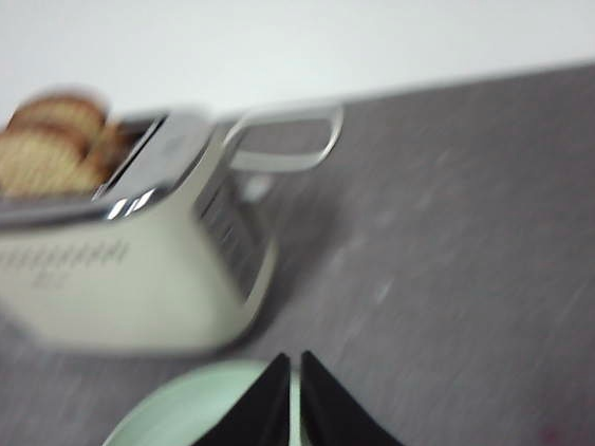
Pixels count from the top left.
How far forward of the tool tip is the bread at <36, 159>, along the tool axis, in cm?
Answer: The forward distance from the fingertips along the gripper's pointing direction to the bread at <36, 159> is 27.1cm.
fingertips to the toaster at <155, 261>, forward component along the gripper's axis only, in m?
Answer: The approach-axis offset between the TCP and the toaster at <155, 261> is 0.208m.
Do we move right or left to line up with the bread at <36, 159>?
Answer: Relative to the end effector, the bread at <36, 159> falls on the left.
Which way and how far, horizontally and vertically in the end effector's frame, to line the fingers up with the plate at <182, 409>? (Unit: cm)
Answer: The sideways and vertical offset from the gripper's axis to the plate at <182, 409> is 8.9cm left and 18.4cm down.
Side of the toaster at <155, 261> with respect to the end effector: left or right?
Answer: With the gripper as reference, the toaster at <155, 261> sits to the left.
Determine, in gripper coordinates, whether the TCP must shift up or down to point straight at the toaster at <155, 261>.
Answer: In the gripper's own frame, the vertical direction toward the toaster at <155, 261> is down.
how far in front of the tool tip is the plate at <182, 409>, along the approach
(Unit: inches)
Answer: To be level with the plate at <182, 409>, the gripper must still advance 8.2in.
